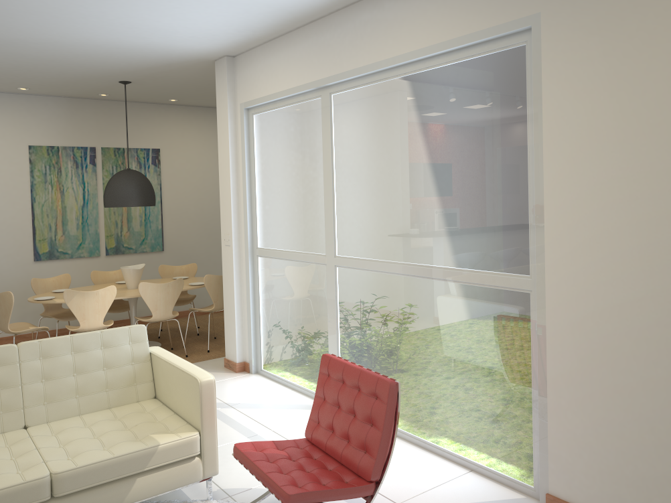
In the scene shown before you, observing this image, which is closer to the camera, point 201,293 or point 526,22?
point 526,22

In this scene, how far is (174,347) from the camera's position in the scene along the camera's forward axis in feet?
23.7

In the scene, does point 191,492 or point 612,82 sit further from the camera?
point 191,492

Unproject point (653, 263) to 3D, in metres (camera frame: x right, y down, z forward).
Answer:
(1.47, 0.05, 2.75)

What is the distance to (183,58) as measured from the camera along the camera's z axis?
590 cm

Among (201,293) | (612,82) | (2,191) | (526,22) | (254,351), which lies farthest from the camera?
(201,293)

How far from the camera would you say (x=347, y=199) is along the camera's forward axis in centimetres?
467

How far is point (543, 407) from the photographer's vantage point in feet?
10.9

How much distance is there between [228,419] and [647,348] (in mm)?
3201

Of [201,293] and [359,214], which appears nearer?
[359,214]

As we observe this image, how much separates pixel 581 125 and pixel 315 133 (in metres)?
2.45

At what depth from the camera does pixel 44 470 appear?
3018 mm

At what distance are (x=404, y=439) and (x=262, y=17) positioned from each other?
3.38 m

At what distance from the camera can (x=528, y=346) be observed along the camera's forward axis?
3.42 metres

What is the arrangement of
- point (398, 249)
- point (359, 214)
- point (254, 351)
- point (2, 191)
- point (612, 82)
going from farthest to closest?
point (2, 191)
point (254, 351)
point (359, 214)
point (398, 249)
point (612, 82)

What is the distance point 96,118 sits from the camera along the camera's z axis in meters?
8.08

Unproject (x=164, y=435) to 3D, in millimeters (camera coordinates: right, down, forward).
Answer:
(-964, 1035, 3409)

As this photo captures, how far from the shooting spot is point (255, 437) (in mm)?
4466

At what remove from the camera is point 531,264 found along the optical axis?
3355 millimetres

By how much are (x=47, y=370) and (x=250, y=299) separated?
247cm

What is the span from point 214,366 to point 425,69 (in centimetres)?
394

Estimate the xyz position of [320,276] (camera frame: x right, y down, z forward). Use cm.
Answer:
(-13, 21, 505)

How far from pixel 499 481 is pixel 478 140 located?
2.07 metres
